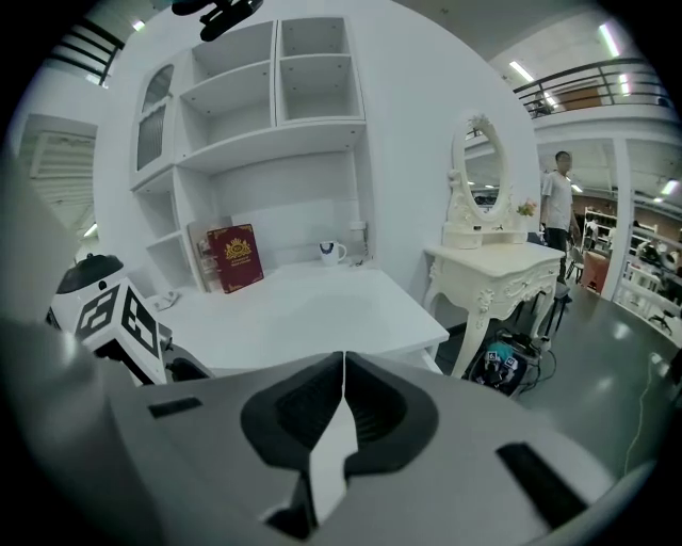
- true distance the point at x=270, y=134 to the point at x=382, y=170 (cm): 52
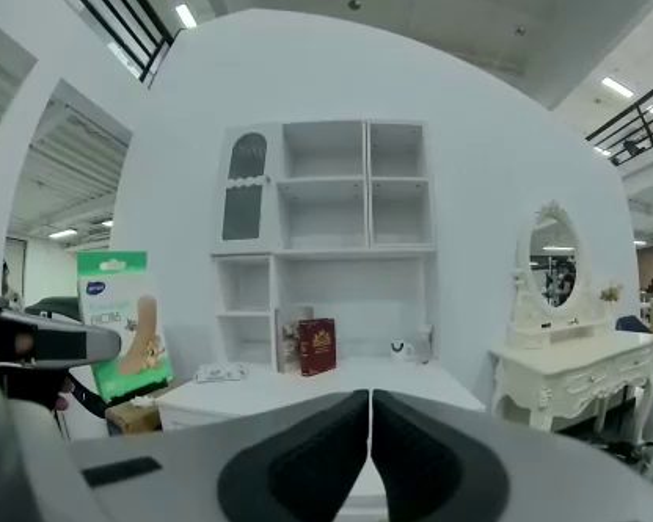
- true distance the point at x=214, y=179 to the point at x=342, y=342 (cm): 118
